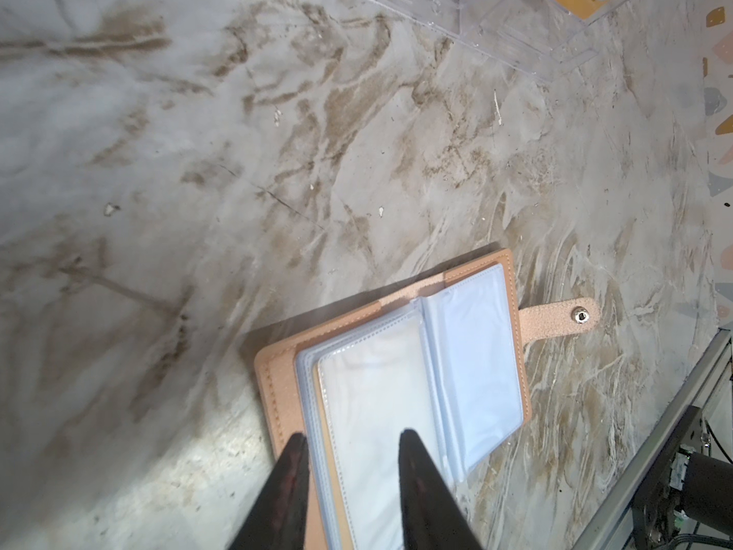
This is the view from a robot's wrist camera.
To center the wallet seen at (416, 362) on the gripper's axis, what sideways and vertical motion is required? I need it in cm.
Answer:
2.8 cm right and 2.4 cm down.
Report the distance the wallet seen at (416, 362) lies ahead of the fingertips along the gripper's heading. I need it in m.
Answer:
0.057 m.
